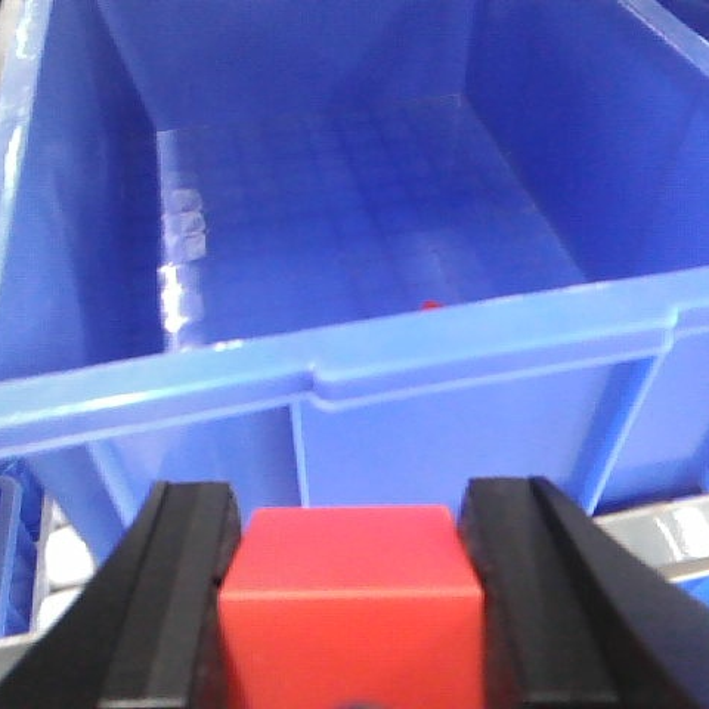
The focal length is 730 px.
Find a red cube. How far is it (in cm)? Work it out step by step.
Position in the image: (353, 604)
Edges: (220, 607), (482, 607)
Size in pixels = 482 - 220 = 262 px
True size ~ 3.2 cm
Depth = focal length * true size / size in pixels = 730 * 3.2 / 262 = 8.9 cm
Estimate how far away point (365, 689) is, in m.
0.092
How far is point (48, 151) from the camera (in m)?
0.359
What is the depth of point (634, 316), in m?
0.239
